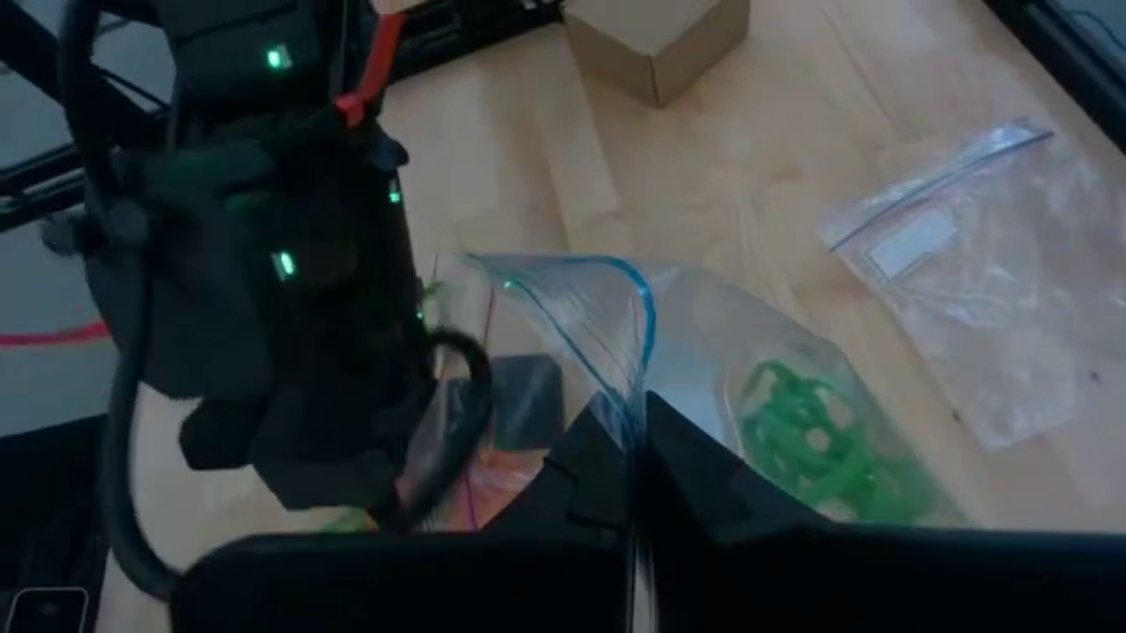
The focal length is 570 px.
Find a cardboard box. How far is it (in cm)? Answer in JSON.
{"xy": [651, 43], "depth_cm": 41.2}
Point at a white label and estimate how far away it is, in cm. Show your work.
Pixel: (917, 240)
Opposite edges: (876, 265), (949, 218)
Apparent span = sqrt((949 - 876)^2 + (265 - 218)^2) = 87 px
Actual span ≈ 5.6 cm
Distance = focal length * actual span / apparent span = 570 * 5.6 / 87 = 36.7 cm
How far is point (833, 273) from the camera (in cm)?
35.7
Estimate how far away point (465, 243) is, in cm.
44.2
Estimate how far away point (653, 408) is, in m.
0.092
